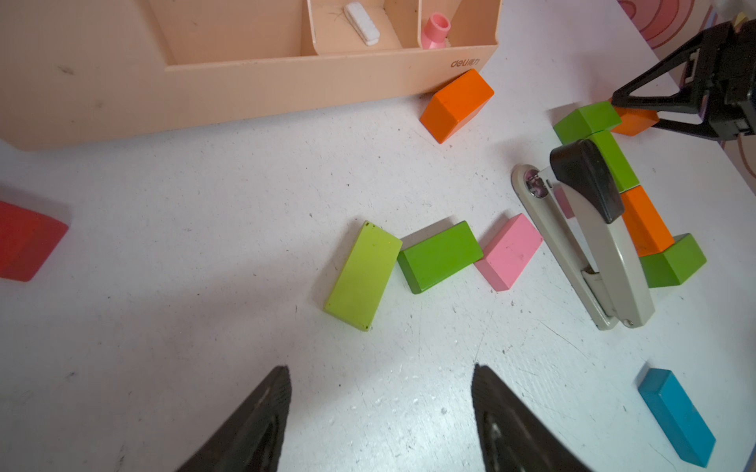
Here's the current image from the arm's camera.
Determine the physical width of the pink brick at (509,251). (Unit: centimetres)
3.2 centimetres

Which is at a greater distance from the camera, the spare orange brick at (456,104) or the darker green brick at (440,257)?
The spare orange brick.

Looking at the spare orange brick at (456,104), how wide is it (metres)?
Best guess: 0.033 metres.

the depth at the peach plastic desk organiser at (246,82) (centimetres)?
That's 15.4 centimetres.

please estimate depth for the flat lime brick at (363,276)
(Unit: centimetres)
I'd estimate 16.4 centimetres.

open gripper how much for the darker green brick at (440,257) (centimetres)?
I'd put it at 2.9 centimetres.

